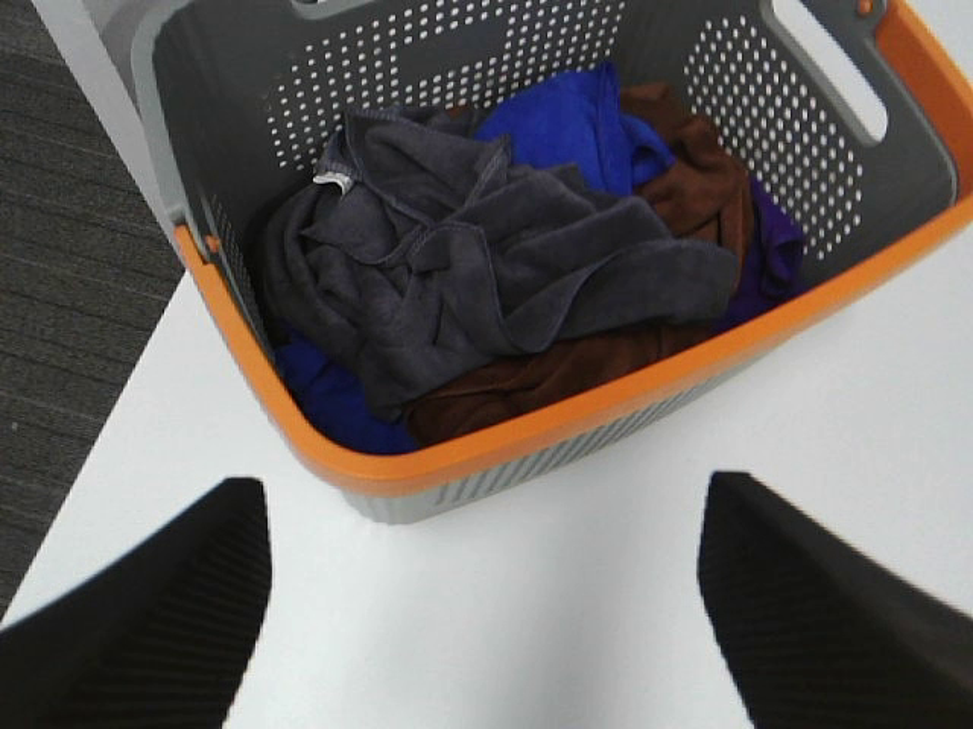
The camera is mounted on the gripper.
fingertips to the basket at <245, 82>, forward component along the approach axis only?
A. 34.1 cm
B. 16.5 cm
A. 34.1 cm
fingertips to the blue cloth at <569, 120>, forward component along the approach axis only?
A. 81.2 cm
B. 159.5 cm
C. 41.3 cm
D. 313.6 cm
C. 41.3 cm
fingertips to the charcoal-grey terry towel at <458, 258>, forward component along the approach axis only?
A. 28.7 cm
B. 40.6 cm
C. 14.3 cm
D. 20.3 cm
A. 28.7 cm
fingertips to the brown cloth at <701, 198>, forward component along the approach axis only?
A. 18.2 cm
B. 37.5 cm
B. 37.5 cm
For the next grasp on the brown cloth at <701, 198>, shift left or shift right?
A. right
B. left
A. right
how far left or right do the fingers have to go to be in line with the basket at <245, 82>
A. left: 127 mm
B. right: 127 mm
A. left: 127 mm
